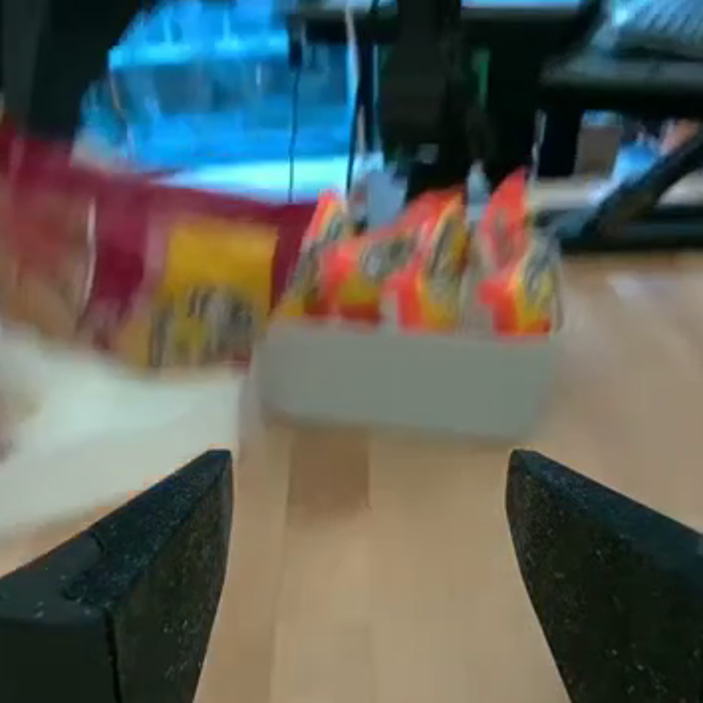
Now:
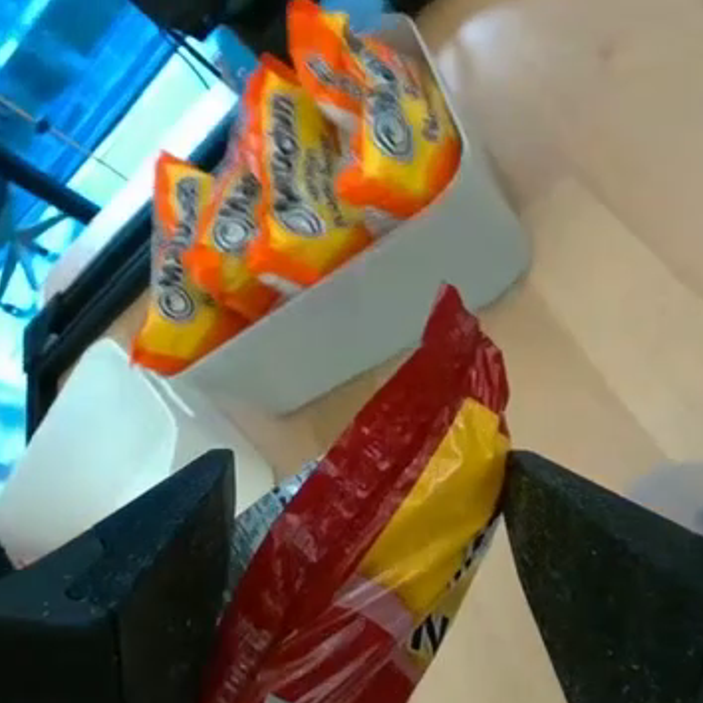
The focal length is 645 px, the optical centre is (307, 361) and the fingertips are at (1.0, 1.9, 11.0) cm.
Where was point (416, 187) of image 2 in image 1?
[521, 319]
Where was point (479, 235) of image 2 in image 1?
[522, 384]
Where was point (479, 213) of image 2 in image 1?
[536, 370]
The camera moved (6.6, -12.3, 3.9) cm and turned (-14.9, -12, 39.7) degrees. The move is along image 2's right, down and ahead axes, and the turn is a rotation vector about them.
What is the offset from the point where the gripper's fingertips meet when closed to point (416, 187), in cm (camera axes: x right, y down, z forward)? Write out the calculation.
In image 1: (521, 319)
Lens distortion: small
Corrected for the turn = (521, 319) rotated by (14.9, 12, -39.7) degrees = (544, -60)
Shift in y = -60 - 187 = -247 px
Pixels from centre = -60 - 361 = -421 px
Depth = (focal length * move down - pixels from centre * move ahead) / shift = (645 * (-12.3) - (-421) * 3.9) / (-247) = (-7933.5 - (-1641.9)) / (-247) = -6291.6 / (-247) = 25.5 cm
Right of the camera = (x - centre x) * depth / focal length = (416 - 307) * 25.5 / 645 = 4.3 cm
Down from the camera = (y - centre y) * depth / focal length = (187 - 361) * 25.5 / 645 = -6.9 cm
Offset = (right, down, depth) - fingertips = (4.3, -6.9, 25.5) - (1.0, 1.9, 11.0) = (3.3, -8.8, 14.5) cm
Between the fingers? no
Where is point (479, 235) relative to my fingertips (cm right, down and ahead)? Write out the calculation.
In image 1: (522, 384)
Lens distortion: small
Corrected for the turn = (522, 384) rotated by (14.9, 12, -39.7) degrees = (589, 3)
Shift in y = 3 - 235 = -232 px
Pixels from centre = 3 - 361 = -358 px
Depth = (focal length * move down - pixels from centre * move ahead) / shift = (645 * (-12.3) - (-358) * 3.9) / (-232) = (-7933.5 - (-1396.2)) / (-232) = -6537.3 / (-232) = 28.2 cm
Right of the camera = (x - centre x) * depth / focal length = (479 - 307) * 28.2 / 645 = 7.5 cm
Down from the camera = (y - centre y) * depth / focal length = (235 - 361) * 28.2 / 645 = -5.5 cm
Offset = (right, down, depth) - fingertips = (7.5, -5.5, 28.2) - (1.0, 1.9, 11.0) = (6.5, -7.4, 17.2) cm
Between the fingers? no
